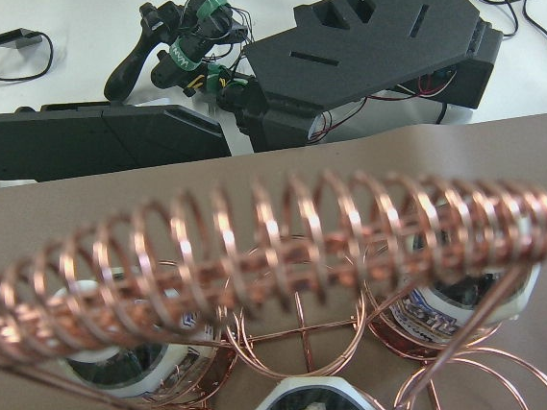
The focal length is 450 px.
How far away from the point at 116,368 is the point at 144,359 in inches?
0.46

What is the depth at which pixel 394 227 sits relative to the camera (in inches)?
2.49

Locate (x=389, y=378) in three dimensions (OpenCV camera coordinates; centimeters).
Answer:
(9.0, 13.5, 34.8)

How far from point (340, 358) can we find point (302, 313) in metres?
0.070

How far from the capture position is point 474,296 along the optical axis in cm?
19.1

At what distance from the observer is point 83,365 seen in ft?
0.640

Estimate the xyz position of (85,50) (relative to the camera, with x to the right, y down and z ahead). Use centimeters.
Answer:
(-28.8, -23.6, 68.4)

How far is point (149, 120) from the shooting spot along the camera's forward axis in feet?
1.422

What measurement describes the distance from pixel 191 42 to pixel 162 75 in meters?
0.058

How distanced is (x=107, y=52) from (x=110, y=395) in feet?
1.965

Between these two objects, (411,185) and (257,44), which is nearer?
(411,185)

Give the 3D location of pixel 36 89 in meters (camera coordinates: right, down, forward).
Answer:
(-0.349, -0.170, 0.661)

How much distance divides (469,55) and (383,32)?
90 mm

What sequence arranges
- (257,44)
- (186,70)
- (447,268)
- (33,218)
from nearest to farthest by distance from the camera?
(447,268), (33,218), (257,44), (186,70)

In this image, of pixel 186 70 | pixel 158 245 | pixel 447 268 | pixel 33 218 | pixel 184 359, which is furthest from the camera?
pixel 186 70

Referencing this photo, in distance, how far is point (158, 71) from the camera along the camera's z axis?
21.72 inches

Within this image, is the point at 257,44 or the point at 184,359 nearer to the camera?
the point at 184,359

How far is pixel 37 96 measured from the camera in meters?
0.655

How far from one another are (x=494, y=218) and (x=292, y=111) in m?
0.392

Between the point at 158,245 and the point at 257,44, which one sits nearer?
the point at 158,245

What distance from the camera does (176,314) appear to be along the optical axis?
0.063 metres

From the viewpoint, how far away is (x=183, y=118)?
437mm

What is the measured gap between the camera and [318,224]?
65 millimetres
